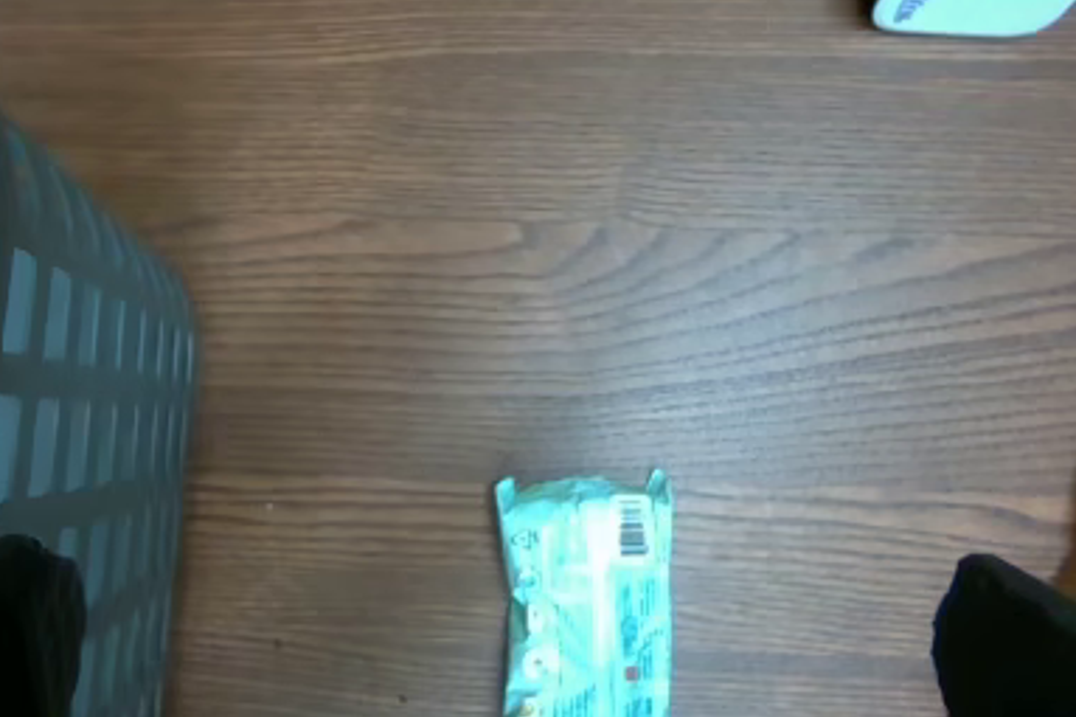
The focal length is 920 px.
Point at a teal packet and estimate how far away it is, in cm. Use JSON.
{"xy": [588, 524], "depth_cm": 39.4}
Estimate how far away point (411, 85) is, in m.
0.454
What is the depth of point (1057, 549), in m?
0.409
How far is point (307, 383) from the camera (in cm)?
42.8
